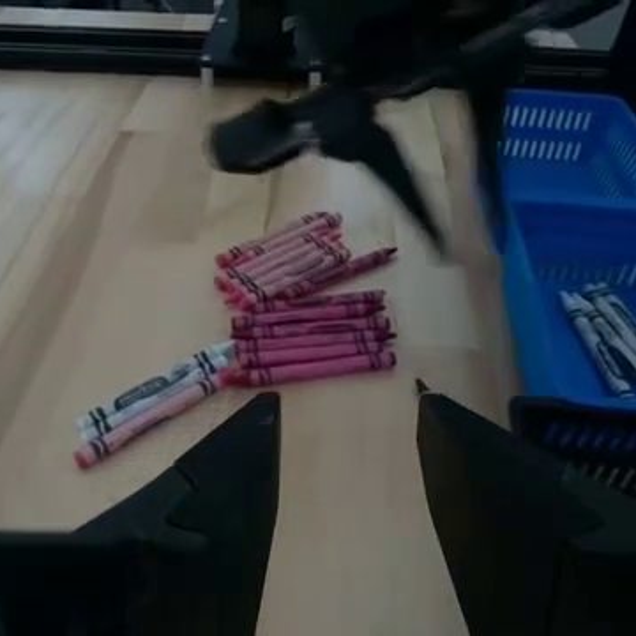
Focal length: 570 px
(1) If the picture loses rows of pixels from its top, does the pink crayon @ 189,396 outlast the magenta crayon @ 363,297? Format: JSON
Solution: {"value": "yes"}
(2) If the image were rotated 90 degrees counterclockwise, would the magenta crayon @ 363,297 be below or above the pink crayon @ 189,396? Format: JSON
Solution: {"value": "above"}
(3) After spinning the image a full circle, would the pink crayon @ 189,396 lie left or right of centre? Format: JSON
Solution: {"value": "left"}
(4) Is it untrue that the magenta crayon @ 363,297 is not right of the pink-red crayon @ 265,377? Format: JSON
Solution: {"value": "yes"}
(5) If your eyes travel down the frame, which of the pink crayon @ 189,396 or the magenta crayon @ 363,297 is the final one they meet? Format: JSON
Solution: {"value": "the pink crayon"}
